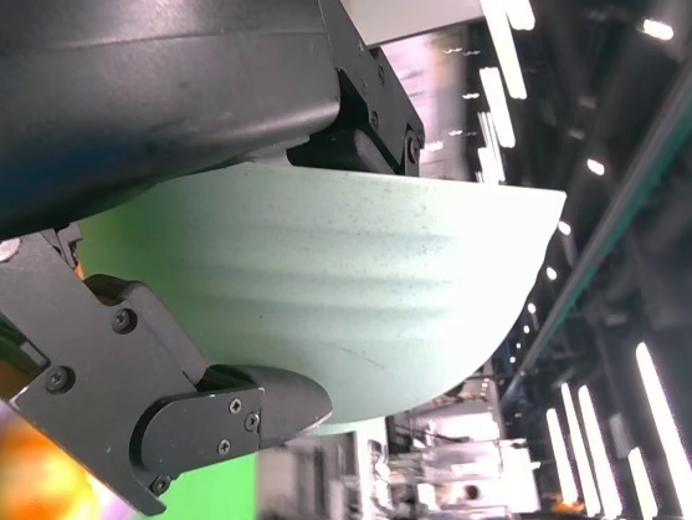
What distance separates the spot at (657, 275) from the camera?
4.45m
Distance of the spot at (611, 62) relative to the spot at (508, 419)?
4.78m
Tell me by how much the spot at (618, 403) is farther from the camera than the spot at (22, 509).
5.00m
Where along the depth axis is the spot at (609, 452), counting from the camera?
5.45m
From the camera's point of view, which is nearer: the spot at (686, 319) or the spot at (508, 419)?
the spot at (686, 319)
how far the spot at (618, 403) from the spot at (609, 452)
0.61m
